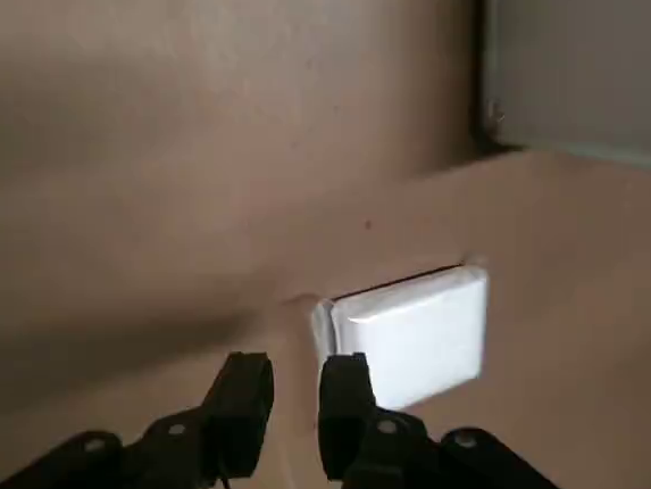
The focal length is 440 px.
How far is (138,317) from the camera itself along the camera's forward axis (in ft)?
0.66

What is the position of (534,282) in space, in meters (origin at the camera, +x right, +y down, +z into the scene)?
(0.152, 0.028, 0.319)

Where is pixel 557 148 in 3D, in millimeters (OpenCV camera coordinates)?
(108, -45, 202)

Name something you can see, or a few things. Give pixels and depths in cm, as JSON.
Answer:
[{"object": "flat white medicine box", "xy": [415, 333], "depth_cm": 25.0}]

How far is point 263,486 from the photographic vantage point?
0.27 m

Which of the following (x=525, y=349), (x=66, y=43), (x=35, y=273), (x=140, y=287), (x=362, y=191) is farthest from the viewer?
(x=525, y=349)

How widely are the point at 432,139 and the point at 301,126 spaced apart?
77mm

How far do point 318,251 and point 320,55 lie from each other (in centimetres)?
9.6

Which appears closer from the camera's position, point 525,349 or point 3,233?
point 3,233

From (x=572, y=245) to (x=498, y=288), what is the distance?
0.07 m

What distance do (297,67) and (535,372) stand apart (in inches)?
12.17

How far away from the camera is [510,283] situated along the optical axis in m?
0.31

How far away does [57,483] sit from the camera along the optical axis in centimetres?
8.1

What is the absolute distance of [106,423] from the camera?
0.694ft

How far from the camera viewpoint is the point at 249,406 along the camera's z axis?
11.1cm

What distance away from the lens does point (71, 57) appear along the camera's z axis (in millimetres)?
157

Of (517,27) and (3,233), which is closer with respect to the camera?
(3,233)

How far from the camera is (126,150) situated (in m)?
0.17
